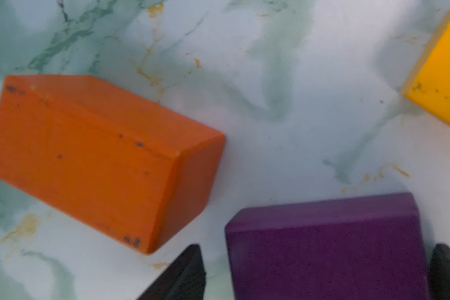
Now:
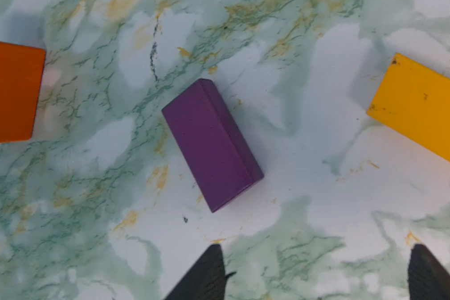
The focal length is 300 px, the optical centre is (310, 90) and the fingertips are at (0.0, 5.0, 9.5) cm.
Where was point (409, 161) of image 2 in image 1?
out of view
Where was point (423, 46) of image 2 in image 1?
out of view
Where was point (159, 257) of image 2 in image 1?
[71, 283]
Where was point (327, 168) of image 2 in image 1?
[329, 172]
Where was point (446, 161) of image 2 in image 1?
out of view
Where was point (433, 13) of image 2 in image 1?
out of view
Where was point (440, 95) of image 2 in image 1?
out of view
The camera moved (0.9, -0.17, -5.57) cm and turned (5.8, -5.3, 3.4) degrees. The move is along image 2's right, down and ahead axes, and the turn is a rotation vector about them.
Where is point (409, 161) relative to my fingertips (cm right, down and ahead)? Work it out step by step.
Same point in image 1: out of view, so can't triangulate
Depth by eye: about 14.5 cm
Right of the camera: about 4.8 cm
Down from the camera: about 3.2 cm
From the fingertips = (right, down, depth) - fingertips = (4.8, 3.2, 14.5) - (0.0, 5.0, 9.5) = (4.8, -1.8, 5.0) cm
Would the fingertips close on that exact spot? no
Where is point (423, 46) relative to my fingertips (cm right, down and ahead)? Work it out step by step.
Same point in image 1: out of view, so can't triangulate
Depth by eye: about 14.5 cm
Right of the camera = (x - centre x) * depth / focal length = (423 - 310) * 14.5 / 300 = 5.5 cm
Down from the camera = (y - centre y) * depth / focal length = (46 - 90) * 14.5 / 300 = -2.1 cm
From the fingertips = (right, down, depth) - fingertips = (5.5, -2.1, 14.5) - (0.0, 5.0, 9.5) = (5.5, -7.1, 5.0) cm
Would the fingertips close on that exact spot? no
